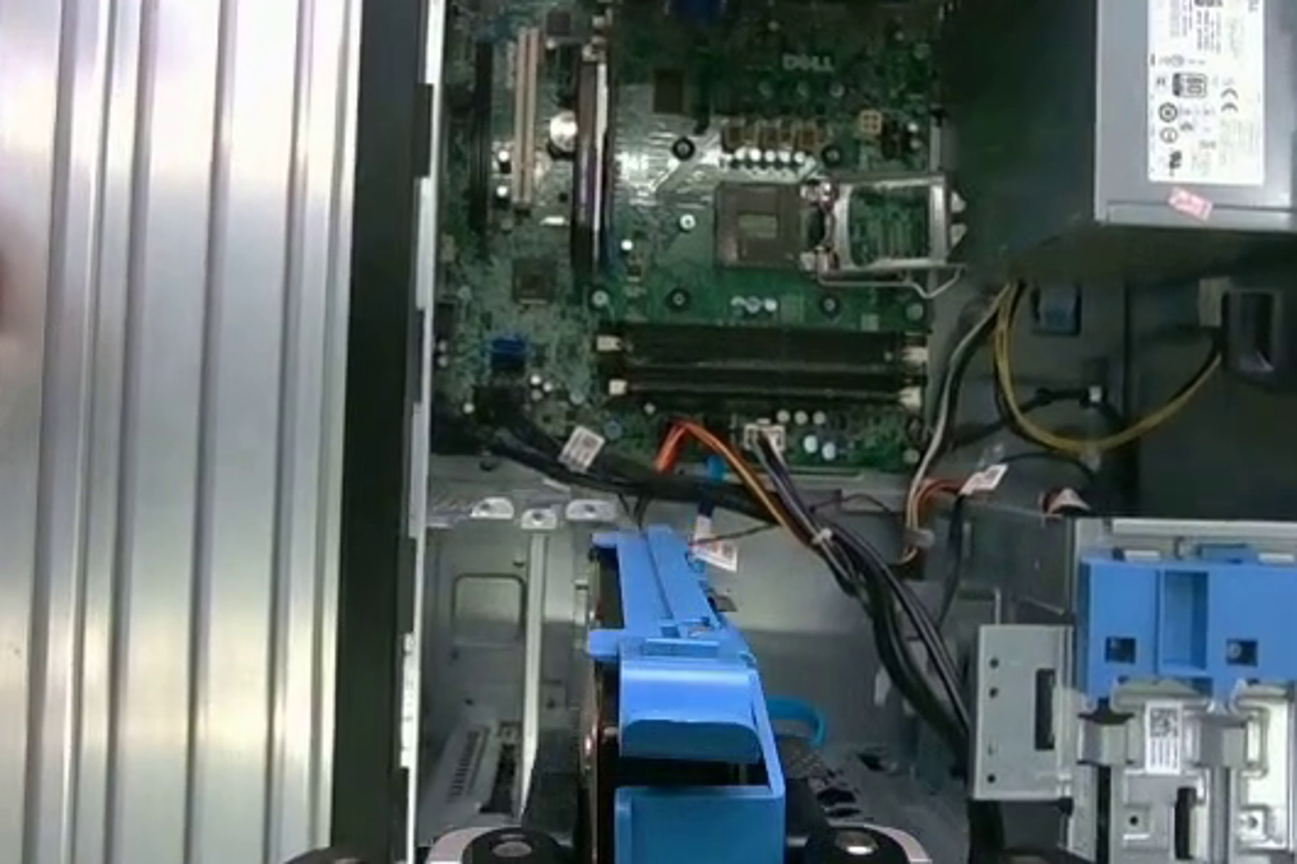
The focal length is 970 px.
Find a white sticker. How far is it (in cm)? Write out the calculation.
Location: (1205, 15)
Edges: (1148, 77), (1263, 77)
Span in pixels = 1263 - 1148 = 115 px
True span ≈ 4.2 cm
Depth = focal length * true span / span in pixels = 970 * 4.2 / 115 = 35.4 cm
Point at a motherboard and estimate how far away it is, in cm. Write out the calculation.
Location: (693, 219)
Edges: (678, 414), (704, 19)
Span in pixels = sqrt((704 - 678)^2 + (414 - 19)^2) = 396 px
True span ≈ 20.0 cm
Depth = focal length * true span / span in pixels = 970 * 20.0 / 396 = 49.0 cm
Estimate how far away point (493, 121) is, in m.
0.48
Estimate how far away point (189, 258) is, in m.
0.49
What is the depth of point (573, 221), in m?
0.41
